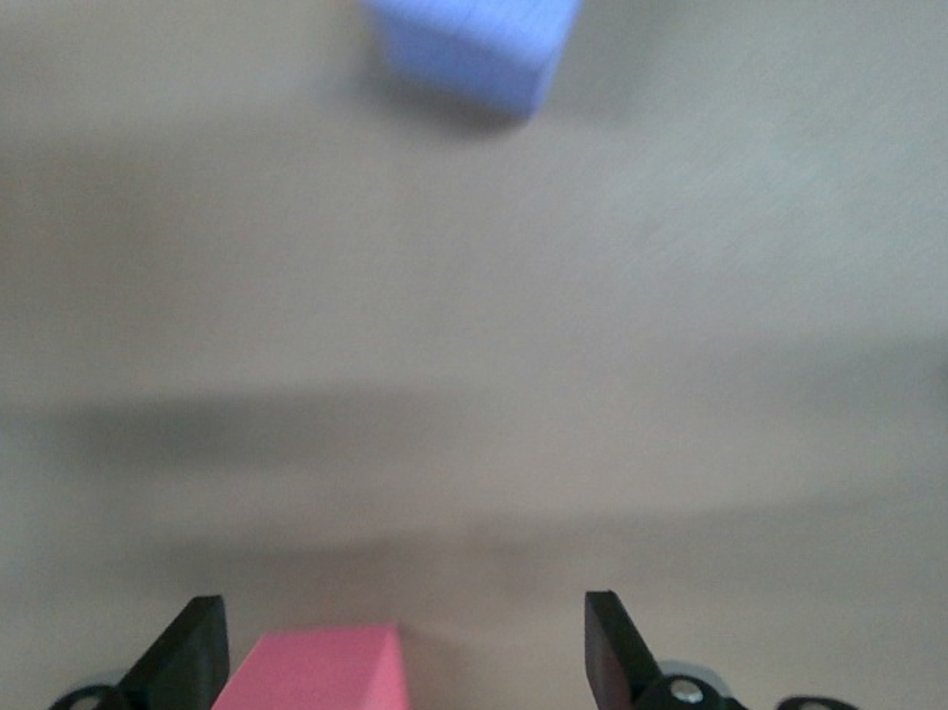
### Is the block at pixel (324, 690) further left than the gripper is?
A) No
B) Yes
B)

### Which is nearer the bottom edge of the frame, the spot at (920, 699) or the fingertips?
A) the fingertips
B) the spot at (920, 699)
B)

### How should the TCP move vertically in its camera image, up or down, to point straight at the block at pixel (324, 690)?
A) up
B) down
B)

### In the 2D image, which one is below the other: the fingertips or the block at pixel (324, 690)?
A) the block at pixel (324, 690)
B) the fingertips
A)

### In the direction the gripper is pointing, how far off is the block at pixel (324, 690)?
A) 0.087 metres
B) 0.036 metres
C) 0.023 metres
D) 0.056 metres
B)

